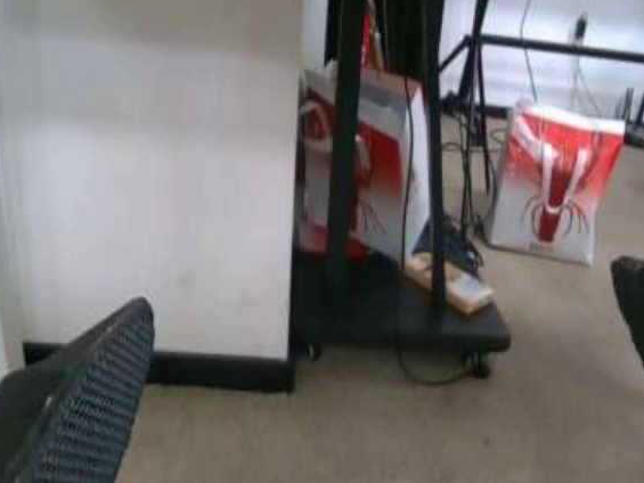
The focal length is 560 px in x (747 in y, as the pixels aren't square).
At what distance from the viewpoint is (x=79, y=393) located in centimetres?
9.0

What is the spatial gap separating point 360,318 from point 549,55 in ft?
7.551

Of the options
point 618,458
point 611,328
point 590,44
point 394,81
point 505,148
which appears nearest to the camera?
point 618,458

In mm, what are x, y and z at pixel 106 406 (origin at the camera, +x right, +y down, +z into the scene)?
(-38, 22, 98)

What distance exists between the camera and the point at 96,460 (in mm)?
95

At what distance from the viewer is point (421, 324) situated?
1.035 meters

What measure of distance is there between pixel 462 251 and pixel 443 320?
28.1 cm

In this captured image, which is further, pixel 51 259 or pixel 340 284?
pixel 340 284

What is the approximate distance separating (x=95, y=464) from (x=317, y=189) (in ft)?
3.368

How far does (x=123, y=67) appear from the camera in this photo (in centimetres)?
80.1

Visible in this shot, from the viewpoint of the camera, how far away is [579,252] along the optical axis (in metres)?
1.509

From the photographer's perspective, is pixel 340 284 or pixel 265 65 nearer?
pixel 265 65

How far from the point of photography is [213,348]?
37.01 inches

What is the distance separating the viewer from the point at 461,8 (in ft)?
8.842

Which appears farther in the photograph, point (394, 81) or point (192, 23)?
point (394, 81)

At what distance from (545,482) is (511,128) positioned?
0.820m

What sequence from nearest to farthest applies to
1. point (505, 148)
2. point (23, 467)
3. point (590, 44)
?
point (23, 467) < point (505, 148) < point (590, 44)

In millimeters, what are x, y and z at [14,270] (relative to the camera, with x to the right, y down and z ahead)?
(-485, 35, 885)

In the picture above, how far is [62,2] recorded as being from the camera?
0.771m

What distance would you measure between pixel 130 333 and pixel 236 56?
0.730 metres

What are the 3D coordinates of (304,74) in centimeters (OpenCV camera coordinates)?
(-2.9, -25.0, 111.6)

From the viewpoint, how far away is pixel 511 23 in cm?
284.4

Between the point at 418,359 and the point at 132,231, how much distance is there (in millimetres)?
561
